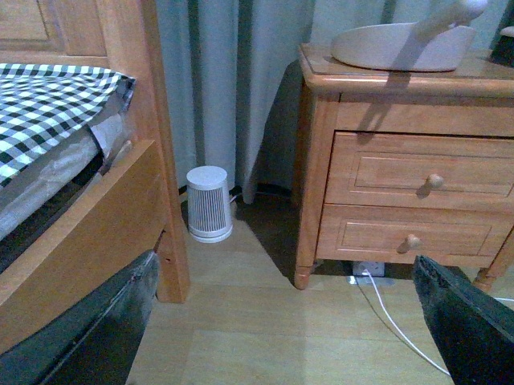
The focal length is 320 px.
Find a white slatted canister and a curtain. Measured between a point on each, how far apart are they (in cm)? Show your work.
White slatted canister: pixel (210, 203), depth ~ 85.4 cm
Curtain: pixel (233, 88), depth ~ 82.3 cm
Offset across the image ~ 30.2 cm
Depth offset = 85.4 - 82.3 = 3.1 cm
Total distance = sqrt(offset across the image**2 + depth offset**2) = sqrt(30.2**2 + 3.1**2) = 30.4 cm
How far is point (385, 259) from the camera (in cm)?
67.2
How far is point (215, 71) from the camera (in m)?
0.790
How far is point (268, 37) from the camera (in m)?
0.759
